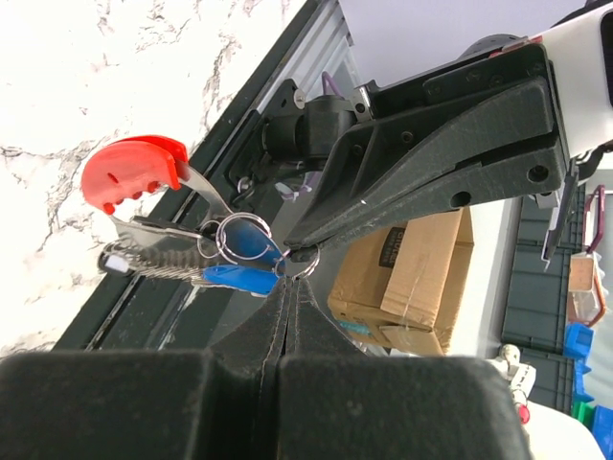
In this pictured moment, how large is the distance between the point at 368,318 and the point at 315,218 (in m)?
0.50

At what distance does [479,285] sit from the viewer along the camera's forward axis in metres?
2.14

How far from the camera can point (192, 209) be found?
0.44m

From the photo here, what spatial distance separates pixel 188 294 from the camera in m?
0.44

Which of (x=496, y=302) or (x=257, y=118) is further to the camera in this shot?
(x=496, y=302)

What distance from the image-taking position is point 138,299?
0.39m

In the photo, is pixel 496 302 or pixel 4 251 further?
pixel 496 302

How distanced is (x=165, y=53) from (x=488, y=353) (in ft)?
7.22

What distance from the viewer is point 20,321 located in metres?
0.30

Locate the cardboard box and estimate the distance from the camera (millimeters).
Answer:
[412,259], 635 millimeters

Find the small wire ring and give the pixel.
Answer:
(230,235)

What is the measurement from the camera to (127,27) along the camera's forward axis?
1.164 feet

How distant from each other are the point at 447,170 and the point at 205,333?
385 millimetres

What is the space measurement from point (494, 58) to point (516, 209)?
103.49 inches

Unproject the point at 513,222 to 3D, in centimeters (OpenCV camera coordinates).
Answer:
(132.2, -7.6, 240.5)

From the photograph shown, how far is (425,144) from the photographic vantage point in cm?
16.0

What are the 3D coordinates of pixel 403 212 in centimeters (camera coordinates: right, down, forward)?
(4.3, -1.0, 17.0)

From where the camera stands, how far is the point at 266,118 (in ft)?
1.70

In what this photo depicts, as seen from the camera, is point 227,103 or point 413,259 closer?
point 227,103
